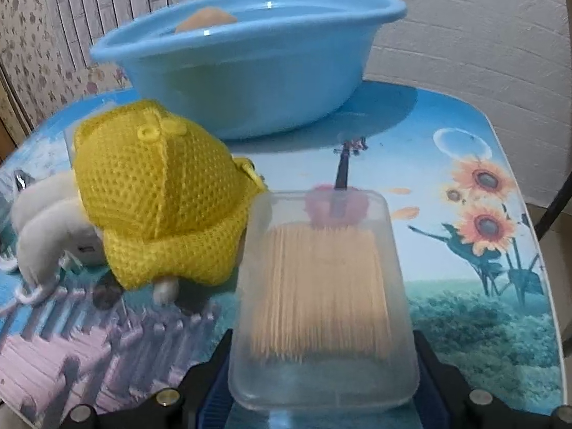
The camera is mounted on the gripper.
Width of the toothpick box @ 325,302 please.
0.059 metres.
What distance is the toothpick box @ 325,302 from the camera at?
0.106 metres.
